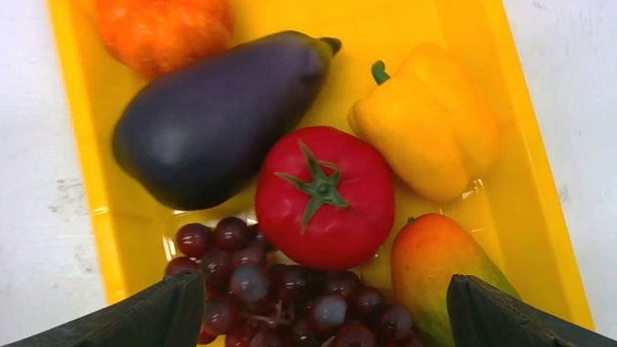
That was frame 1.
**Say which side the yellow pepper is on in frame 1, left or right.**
right

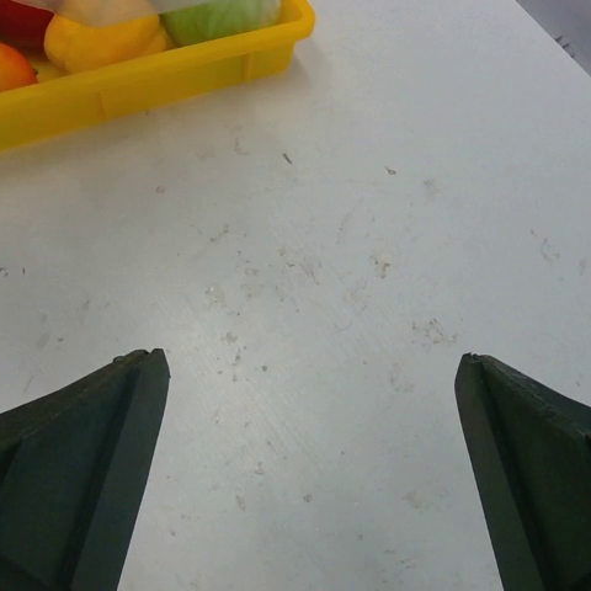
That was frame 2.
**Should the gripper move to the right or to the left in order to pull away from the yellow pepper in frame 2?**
right

